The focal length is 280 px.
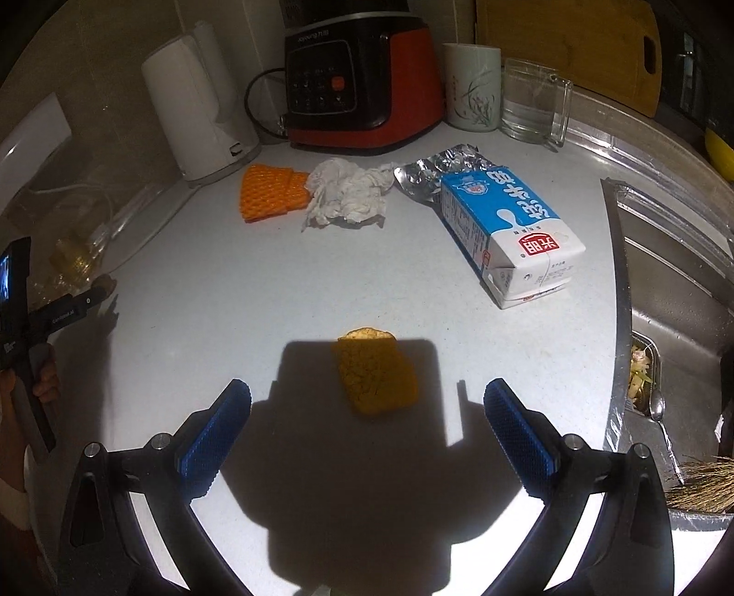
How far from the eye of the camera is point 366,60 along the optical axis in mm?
234

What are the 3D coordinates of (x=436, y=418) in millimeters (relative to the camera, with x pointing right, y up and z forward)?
(37, -64, 138)

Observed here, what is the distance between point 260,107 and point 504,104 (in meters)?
0.381

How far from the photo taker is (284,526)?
0.109 m

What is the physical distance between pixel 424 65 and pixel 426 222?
0.252 meters

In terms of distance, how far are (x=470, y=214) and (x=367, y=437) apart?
0.150m

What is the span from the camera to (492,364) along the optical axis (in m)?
0.150

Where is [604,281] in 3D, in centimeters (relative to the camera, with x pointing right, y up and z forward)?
(19.1, 1.4, 16.8)

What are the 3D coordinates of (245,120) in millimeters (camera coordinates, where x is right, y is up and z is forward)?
(-188, 277, 348)

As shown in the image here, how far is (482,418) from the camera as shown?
5.23 inches

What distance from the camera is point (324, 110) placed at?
296 millimetres

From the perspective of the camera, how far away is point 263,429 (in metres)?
0.145

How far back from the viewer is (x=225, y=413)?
0.087 metres

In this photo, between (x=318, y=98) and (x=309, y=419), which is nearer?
(x=309, y=419)

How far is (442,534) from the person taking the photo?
0.099 m

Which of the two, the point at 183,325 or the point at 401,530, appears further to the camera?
the point at 183,325

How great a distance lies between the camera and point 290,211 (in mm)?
272

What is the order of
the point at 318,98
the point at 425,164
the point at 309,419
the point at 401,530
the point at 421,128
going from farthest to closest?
the point at 421,128
the point at 318,98
the point at 425,164
the point at 309,419
the point at 401,530

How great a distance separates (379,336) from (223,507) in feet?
0.467

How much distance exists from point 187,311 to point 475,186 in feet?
0.838

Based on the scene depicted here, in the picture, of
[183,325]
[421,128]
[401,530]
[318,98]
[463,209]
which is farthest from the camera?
[421,128]

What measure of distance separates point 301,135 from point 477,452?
1.349 feet

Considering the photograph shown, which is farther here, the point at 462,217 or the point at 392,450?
the point at 462,217
